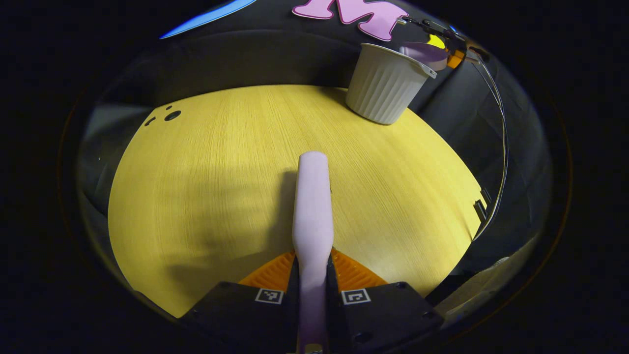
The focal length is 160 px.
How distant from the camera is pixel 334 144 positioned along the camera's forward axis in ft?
0.93

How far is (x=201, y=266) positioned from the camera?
0.12m

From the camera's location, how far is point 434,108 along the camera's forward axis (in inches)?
25.17

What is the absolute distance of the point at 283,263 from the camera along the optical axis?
0.350 feet

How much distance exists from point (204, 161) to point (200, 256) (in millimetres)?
159

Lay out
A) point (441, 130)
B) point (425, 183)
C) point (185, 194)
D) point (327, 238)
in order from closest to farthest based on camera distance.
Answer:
point (327, 238)
point (185, 194)
point (425, 183)
point (441, 130)

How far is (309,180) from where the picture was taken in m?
0.14

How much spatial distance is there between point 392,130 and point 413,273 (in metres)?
0.39

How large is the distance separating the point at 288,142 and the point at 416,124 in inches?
19.88

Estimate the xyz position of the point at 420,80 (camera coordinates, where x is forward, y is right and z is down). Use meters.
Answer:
(0.222, 0.244, -0.262)

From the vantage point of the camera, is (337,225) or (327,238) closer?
(327,238)

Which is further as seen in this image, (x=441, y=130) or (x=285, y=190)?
(x=441, y=130)

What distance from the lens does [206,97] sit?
299 millimetres

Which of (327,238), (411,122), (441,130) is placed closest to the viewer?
(327,238)

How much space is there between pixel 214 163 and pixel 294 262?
0.19m

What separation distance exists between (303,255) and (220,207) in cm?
13.0

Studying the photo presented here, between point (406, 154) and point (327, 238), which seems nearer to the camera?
point (327, 238)

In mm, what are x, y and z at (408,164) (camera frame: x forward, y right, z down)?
(303, 208, -42)

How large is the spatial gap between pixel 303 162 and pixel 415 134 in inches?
17.30

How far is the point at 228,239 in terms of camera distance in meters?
0.15

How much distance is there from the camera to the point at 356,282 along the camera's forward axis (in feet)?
0.26

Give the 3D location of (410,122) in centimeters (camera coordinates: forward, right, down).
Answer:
(45.4, 34.7, -24.0)

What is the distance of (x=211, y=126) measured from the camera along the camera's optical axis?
0.802 feet
